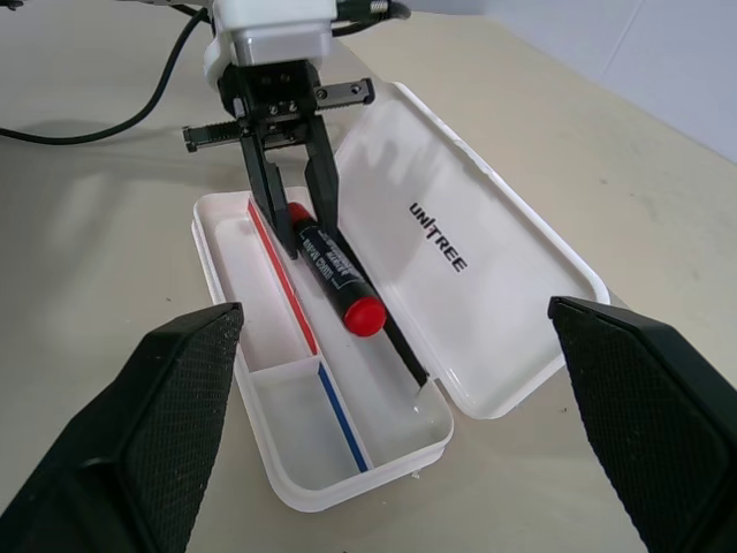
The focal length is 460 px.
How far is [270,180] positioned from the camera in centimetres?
23.7

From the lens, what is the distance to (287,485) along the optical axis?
175 millimetres

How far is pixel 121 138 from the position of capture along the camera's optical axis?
1.086ft

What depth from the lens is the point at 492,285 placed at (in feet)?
0.77

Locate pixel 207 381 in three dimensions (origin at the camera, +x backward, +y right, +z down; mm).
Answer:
(-82, -28, 19)

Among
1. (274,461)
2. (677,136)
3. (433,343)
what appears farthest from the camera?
(677,136)

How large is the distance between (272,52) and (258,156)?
0.193 feet

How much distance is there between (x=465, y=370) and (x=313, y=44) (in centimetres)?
17.2

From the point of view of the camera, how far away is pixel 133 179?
0.999ft

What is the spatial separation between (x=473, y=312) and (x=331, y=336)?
0.257 feet

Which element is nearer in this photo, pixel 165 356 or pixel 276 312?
pixel 165 356

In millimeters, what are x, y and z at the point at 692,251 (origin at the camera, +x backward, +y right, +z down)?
(-415, 303, -22)

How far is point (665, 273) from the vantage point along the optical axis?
0.39 metres

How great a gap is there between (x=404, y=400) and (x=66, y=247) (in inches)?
8.26

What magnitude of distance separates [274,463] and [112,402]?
130 millimetres

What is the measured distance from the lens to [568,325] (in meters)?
0.10

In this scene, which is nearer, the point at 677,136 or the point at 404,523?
the point at 404,523

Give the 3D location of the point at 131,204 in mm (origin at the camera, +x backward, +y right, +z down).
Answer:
(-289, -147, -45)

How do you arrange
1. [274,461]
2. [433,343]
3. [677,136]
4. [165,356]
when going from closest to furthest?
[165,356]
[274,461]
[433,343]
[677,136]

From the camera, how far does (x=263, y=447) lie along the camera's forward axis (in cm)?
18.5

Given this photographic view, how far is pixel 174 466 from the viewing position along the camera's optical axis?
0.07m

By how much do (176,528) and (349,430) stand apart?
5.76 inches

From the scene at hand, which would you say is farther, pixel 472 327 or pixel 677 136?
pixel 677 136
